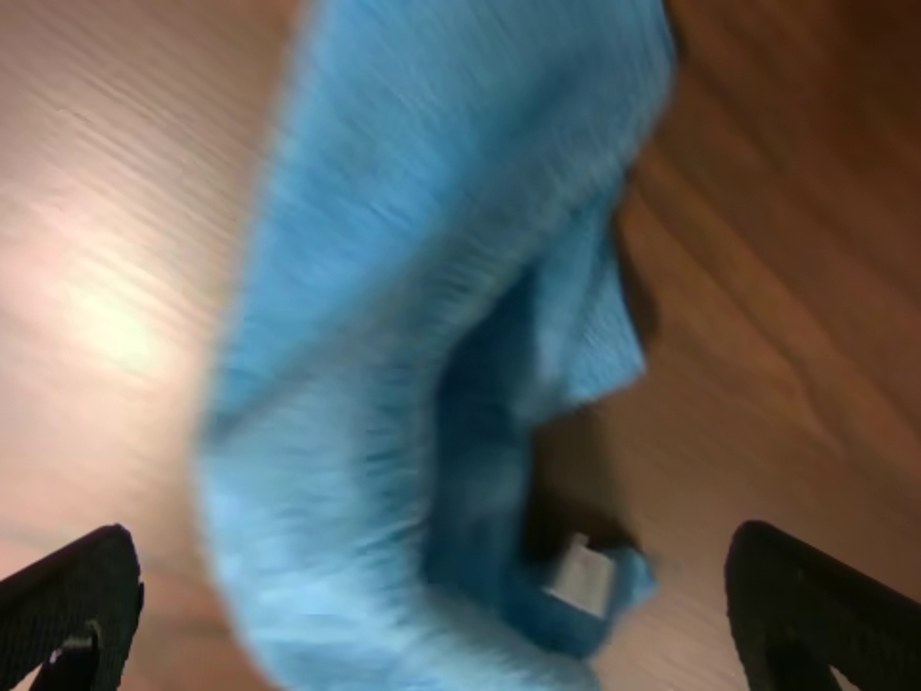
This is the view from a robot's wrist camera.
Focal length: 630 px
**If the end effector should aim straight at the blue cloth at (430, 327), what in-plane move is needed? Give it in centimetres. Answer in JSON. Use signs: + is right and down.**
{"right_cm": 0.2, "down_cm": -0.6}

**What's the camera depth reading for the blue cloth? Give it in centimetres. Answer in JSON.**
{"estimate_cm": 16.5}

